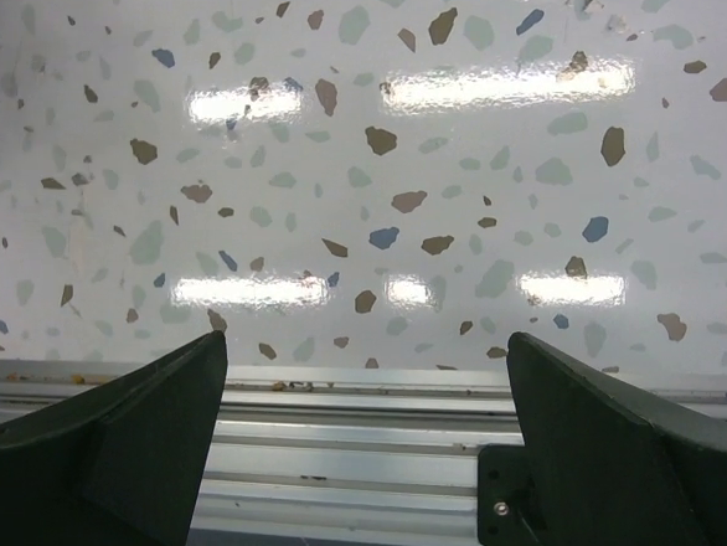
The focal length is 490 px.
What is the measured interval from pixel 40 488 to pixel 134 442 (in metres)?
0.026

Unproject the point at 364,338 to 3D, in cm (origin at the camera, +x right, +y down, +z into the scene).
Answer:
(0.1, 4.2, 31.2)

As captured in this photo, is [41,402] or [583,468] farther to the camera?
[41,402]

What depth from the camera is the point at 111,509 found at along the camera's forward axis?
0.083 meters

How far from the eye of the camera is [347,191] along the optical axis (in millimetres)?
296

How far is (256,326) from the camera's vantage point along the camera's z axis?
1.062ft

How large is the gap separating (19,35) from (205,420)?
31.9cm

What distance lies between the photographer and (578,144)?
0.268m

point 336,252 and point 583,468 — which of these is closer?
point 583,468

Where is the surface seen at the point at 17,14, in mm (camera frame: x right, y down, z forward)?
(-217, -163, 312)

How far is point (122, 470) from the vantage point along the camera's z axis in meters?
0.087

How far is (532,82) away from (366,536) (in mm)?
310

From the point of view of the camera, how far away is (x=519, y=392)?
0.448ft

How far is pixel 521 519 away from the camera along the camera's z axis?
304 millimetres

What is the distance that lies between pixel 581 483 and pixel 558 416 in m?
0.016

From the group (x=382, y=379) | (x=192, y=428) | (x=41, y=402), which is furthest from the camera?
(x=41, y=402)

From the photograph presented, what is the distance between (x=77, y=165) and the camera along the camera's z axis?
1.065ft

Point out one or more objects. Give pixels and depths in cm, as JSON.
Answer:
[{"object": "metal rail", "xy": [336, 478], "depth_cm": 33.2}]
